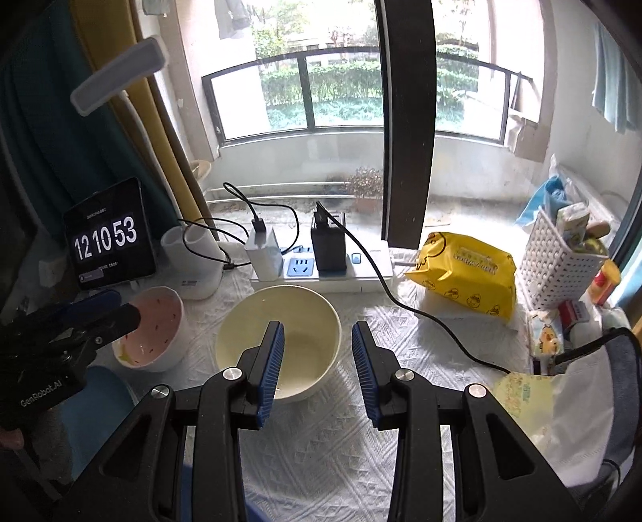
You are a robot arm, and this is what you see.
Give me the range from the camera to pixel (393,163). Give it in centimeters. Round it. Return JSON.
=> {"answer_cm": 35}
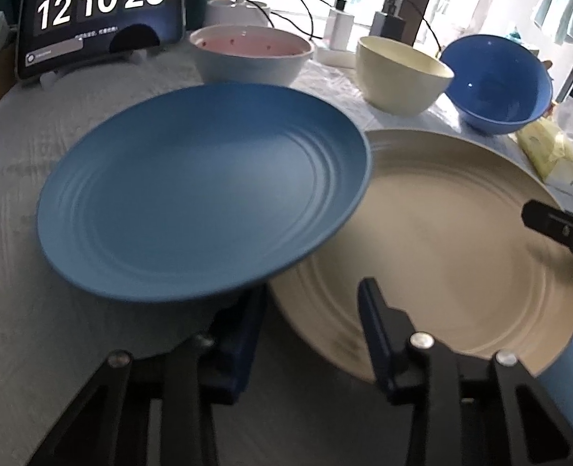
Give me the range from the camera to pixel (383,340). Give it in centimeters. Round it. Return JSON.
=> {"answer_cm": 8}
